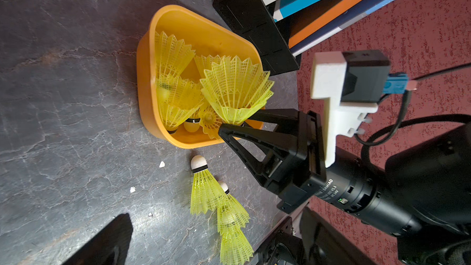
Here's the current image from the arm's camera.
To keep away from the neon yellow-green shuttlecock near 175,54, should the gripper head left or head right?
right
What 3D move in camera directions (left/right, up/down, forward/back) takes the neon yellow-green shuttlecock near 175,54 to the position of the shallow orange-yellow plastic storage box near 212,40? Answer in cm.
4.5 centimeters to the right, 4.7 centimeters up, 7.1 centimeters forward
